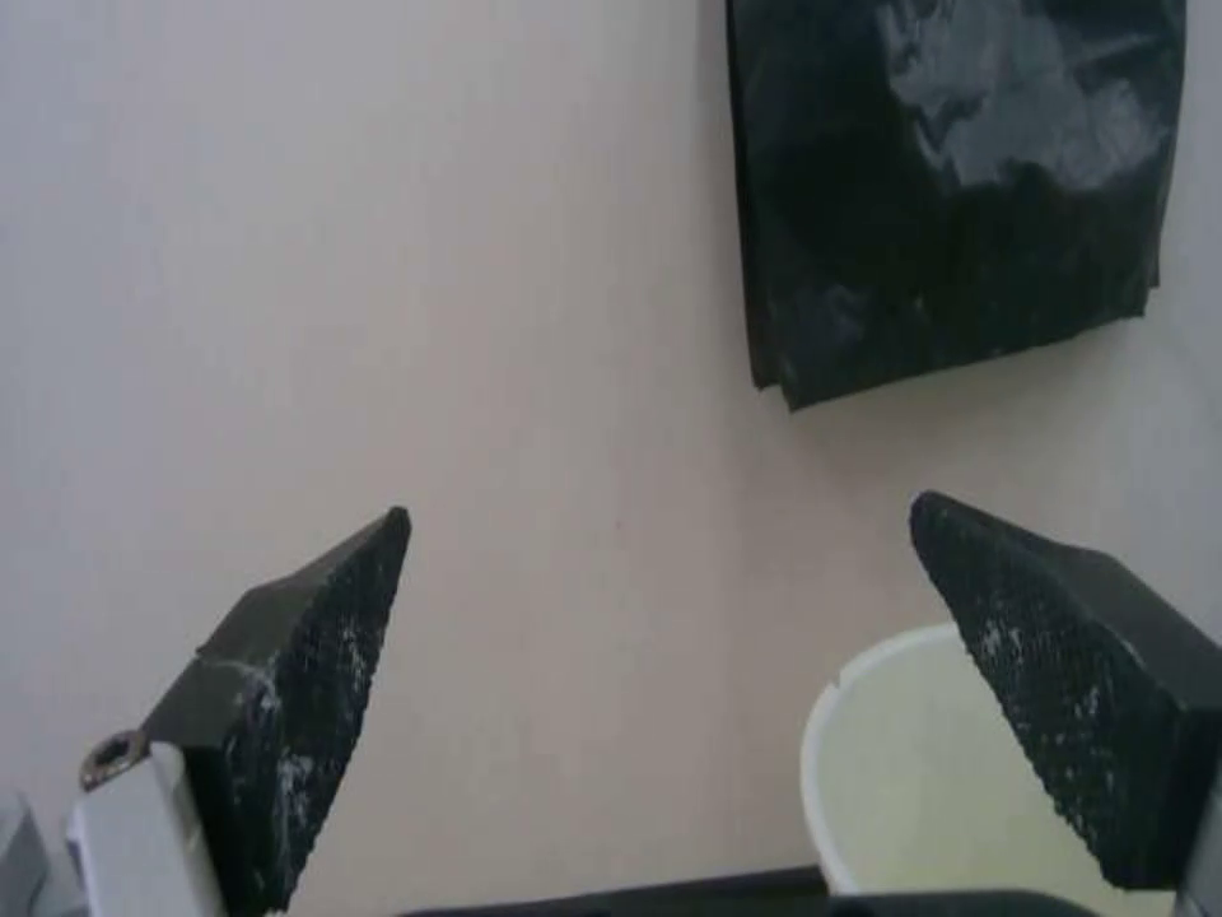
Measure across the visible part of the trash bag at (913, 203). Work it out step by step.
Real size ≈ 26.4 cm
Edges: (740, 203), (1165, 203)
Size in pixels = 1165 - 740 = 425 px
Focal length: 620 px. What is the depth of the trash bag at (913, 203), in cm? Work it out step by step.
Depth = focal length × real size / size in pixels = 620 × 26.4 / 425 = 38.5 cm
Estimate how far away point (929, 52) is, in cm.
35.5
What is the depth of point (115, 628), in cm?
46.2
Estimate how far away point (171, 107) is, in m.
0.377
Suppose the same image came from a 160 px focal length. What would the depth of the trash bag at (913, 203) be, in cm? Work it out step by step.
Depth = focal length × real size / size in pixels = 160 × 26.4 / 425 = 9.9 cm
